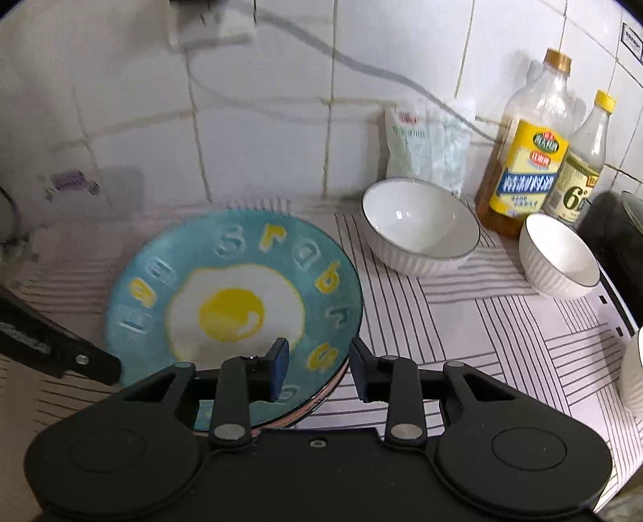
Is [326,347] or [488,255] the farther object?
[488,255]

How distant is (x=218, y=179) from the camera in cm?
34.2

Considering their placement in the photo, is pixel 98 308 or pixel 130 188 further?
pixel 130 188

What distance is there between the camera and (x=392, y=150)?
303 millimetres

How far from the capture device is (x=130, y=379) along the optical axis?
0.167 m

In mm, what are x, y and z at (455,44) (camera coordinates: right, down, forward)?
(150, -258, 224)

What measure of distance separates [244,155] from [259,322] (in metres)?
0.207

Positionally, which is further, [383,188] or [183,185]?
[183,185]

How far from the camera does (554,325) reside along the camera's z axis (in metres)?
0.257

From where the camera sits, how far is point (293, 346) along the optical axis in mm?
216

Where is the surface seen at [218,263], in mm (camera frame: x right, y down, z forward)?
(-92, -15, 264)

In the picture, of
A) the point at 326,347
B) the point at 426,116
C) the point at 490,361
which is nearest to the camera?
the point at 326,347

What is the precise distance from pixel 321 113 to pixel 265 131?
0.214 feet

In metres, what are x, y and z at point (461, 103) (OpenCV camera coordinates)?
(0.161, -0.198, 0.264)

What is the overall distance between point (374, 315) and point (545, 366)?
0.190 metres

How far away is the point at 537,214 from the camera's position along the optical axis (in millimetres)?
290

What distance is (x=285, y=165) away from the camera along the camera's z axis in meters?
0.339

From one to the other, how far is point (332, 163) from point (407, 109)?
0.114 m

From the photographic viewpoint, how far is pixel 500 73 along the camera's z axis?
245 millimetres

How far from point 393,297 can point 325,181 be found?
0.177 metres

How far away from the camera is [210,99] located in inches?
10.31

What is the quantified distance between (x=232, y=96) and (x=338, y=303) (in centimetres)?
24.0

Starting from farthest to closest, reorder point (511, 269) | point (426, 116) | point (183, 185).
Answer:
point (183, 185)
point (511, 269)
point (426, 116)
